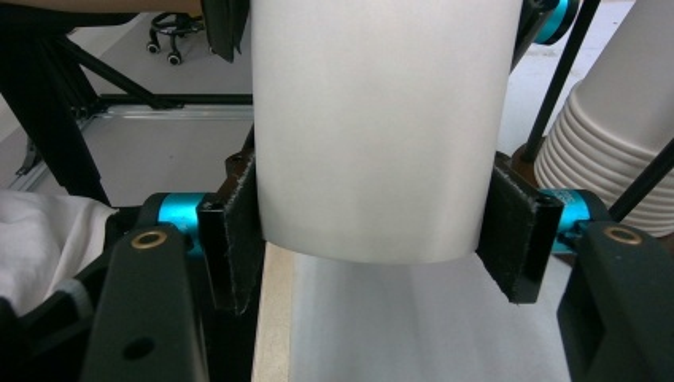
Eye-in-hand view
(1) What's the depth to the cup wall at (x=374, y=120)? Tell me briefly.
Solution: Close to 71 millimetres.
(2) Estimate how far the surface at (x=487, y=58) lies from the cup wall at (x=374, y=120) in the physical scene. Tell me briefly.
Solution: Somewhere around 27 millimetres.
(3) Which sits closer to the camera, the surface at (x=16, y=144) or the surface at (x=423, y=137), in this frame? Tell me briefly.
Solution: Going with the surface at (x=423, y=137).
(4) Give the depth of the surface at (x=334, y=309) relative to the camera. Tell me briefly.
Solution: About 160 millimetres from the camera.
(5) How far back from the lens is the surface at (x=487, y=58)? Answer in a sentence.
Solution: The depth is 72 millimetres.
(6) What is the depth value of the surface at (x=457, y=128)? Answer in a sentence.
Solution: Its depth is about 74 millimetres.
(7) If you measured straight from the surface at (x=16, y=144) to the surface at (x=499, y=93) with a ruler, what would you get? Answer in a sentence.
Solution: It's about 1893 millimetres.
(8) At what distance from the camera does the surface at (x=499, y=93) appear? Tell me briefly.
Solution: Roughly 79 millimetres from the viewpoint.
